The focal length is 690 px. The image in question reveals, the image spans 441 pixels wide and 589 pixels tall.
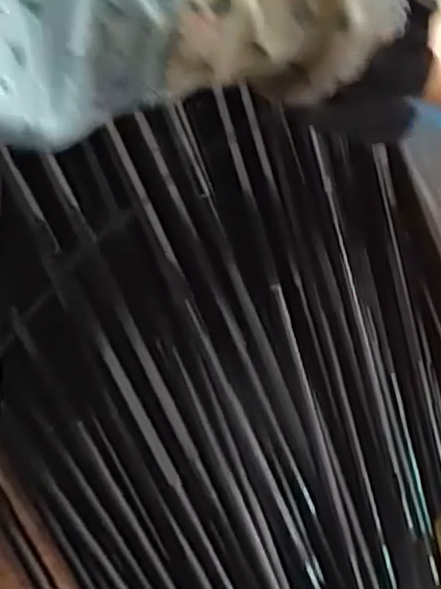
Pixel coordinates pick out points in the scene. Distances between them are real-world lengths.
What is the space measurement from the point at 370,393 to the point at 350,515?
0.064 m

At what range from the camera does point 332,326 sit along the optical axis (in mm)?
417

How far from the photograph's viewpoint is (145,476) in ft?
1.364

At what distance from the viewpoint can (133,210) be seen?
401 millimetres

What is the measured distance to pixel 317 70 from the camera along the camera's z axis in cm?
30.3

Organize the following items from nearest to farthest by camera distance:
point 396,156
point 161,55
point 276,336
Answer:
1. point 161,55
2. point 396,156
3. point 276,336

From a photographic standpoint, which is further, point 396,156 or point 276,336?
point 276,336

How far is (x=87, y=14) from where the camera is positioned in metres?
0.248

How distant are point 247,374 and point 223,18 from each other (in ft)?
0.710

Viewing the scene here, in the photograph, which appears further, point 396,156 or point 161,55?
point 396,156

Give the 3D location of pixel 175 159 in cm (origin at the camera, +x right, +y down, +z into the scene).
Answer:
(-2.5, -7.5, 38.6)

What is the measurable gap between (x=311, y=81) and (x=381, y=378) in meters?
0.186

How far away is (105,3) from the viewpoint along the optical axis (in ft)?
0.827

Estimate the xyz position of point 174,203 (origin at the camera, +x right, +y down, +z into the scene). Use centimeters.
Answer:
(-2.6, -5.3, 40.1)

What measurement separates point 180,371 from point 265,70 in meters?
0.189

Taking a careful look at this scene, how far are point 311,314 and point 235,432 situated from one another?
78 mm

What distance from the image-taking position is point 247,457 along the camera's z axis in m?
0.414

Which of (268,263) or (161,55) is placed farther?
(268,263)

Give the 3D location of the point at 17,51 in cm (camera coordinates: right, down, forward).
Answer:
(-6.9, -8.3, 23.9)

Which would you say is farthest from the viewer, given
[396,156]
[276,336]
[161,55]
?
[276,336]

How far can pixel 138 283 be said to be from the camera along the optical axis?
1.363 ft

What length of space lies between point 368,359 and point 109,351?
14.8cm

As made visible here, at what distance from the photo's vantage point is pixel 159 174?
0.391m
